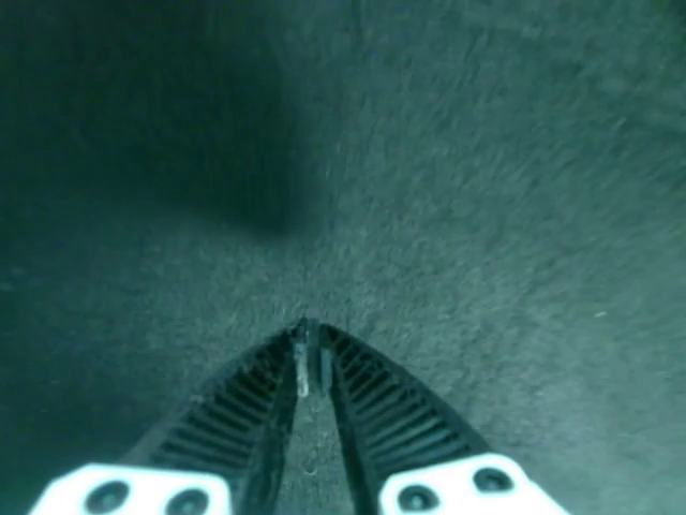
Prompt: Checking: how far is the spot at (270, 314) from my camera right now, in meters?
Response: The depth of the spot at (270, 314) is 0.164 meters.

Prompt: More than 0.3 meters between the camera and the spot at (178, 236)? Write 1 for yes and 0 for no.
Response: 0

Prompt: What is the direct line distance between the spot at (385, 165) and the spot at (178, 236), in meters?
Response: The distance separating the spot at (385, 165) and the spot at (178, 236) is roughly 0.072 meters.

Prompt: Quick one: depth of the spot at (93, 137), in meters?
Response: The spot at (93, 137) appears at a camera distance of 0.152 meters.

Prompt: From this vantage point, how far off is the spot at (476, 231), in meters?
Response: The range from the camera to the spot at (476, 231) is 0.162 meters.

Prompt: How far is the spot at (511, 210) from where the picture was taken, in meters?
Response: The picture puts the spot at (511, 210) at a depth of 0.162 meters.

